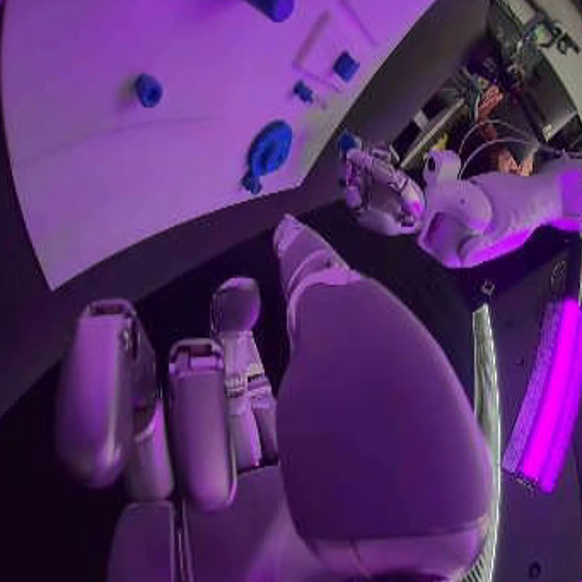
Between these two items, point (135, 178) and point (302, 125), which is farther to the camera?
point (302, 125)

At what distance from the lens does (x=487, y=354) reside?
5.094 ft

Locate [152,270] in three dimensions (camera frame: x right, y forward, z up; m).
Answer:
(-0.175, 0.263, 0.025)

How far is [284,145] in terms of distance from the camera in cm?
25.6

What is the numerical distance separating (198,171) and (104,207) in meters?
0.092

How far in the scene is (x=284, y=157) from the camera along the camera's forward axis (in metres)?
0.270

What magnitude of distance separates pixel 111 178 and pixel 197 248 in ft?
0.622

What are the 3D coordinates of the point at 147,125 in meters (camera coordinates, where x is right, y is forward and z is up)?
(-0.096, 0.126, 0.093)

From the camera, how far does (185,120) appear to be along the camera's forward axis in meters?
0.149

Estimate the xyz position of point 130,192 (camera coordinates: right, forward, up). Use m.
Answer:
(-0.128, 0.155, 0.067)

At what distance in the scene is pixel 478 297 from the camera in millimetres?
2095

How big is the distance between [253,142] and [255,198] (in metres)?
0.108

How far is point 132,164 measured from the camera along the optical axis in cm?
13.9

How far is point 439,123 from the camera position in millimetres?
1346

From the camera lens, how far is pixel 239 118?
0.193 meters

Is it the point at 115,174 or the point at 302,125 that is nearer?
the point at 115,174

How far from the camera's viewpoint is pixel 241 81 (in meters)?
0.159

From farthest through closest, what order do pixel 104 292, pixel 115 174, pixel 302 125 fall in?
pixel 302 125
pixel 104 292
pixel 115 174

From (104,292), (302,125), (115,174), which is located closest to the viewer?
(115,174)

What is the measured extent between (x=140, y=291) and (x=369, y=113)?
43.9 centimetres

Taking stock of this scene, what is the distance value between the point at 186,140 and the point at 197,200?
0.076 metres

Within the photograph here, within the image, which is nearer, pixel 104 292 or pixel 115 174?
pixel 115 174

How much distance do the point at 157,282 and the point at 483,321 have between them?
8.755ft
